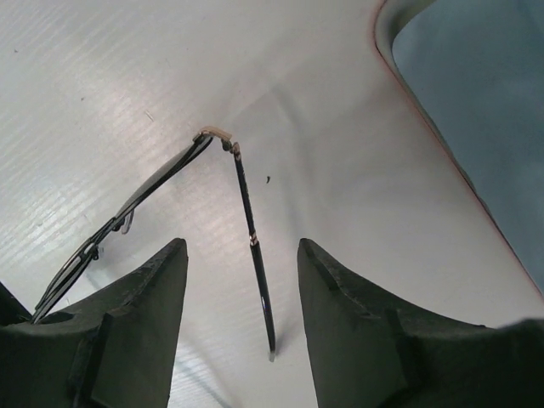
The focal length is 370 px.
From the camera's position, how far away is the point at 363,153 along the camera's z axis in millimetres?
161

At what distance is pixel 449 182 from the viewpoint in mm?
161

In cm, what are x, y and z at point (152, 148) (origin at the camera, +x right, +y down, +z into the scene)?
(-5.8, -2.7, 17.3)

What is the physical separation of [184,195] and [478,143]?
0.430 feet

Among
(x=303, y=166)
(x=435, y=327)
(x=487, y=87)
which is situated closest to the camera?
(x=435, y=327)

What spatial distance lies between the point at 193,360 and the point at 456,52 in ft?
0.698

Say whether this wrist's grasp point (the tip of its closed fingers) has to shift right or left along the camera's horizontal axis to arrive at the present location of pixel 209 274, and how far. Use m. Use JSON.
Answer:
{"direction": "left", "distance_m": 0.022}

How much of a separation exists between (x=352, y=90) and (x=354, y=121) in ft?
0.042

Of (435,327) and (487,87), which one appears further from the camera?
(487,87)

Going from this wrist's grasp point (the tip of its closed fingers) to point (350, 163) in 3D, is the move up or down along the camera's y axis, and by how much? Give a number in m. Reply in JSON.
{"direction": "up", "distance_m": 0.035}

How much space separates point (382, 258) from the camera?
18.0 cm

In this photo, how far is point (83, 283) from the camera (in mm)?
214

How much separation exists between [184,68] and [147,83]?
1.9 cm

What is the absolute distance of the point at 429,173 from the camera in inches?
6.32

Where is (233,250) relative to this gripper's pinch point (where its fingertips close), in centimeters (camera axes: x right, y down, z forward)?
(-0.8, 0.7, 4.1)

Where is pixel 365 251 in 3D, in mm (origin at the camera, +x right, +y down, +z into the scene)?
(45, 23, 179)

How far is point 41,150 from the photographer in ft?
0.595

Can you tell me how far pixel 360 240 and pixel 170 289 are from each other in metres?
0.100

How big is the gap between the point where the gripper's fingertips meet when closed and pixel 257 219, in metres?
0.033

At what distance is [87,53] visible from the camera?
0.521 ft

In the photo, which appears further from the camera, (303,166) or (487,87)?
(303,166)

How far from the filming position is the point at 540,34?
13.1 cm

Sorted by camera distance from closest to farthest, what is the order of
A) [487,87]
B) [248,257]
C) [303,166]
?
[487,87] → [303,166] → [248,257]

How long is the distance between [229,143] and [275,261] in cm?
6.5

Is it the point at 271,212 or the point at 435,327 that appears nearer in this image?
the point at 435,327

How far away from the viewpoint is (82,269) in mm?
208

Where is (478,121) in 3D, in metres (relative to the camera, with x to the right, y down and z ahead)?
(0.080, -0.032, 0.146)
